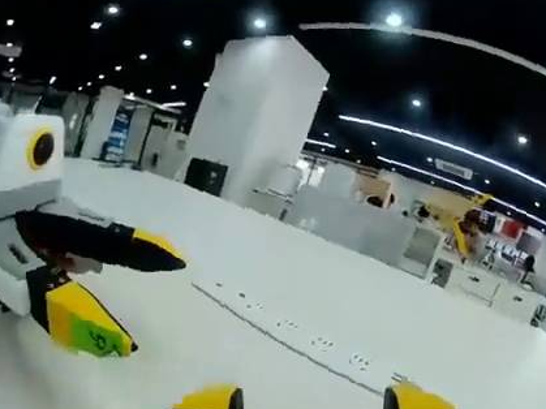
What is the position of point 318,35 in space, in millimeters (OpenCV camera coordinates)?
(470, -2132, 2947)

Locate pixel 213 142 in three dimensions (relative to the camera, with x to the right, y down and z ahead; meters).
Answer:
(-0.675, -0.703, 3.001)

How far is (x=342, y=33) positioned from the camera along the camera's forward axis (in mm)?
2722

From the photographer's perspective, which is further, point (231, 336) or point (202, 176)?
point (202, 176)

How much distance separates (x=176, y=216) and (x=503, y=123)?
395.8 centimetres

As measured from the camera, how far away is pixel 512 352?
28.4cm

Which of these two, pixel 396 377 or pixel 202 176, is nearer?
pixel 396 377

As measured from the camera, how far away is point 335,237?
0.906 meters

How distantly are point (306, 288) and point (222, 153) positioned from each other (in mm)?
2689

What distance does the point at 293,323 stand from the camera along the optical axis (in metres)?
0.271

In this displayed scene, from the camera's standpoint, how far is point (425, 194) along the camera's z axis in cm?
467.3

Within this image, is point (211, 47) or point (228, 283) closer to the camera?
point (228, 283)

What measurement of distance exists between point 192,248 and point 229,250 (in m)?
0.068

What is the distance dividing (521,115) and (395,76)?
5.634 feet

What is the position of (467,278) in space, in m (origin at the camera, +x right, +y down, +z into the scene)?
(1.405, 0.489, 1.595)

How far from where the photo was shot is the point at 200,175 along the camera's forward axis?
2.589 meters

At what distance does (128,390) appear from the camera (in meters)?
0.128

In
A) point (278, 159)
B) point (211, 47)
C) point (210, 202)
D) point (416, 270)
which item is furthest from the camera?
point (211, 47)

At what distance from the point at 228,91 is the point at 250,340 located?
10.247 ft

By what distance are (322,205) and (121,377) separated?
34.52 inches

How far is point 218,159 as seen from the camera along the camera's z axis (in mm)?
2933

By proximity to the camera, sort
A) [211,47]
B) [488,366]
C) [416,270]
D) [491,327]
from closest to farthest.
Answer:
[488,366], [491,327], [416,270], [211,47]

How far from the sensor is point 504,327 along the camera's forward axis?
407 mm
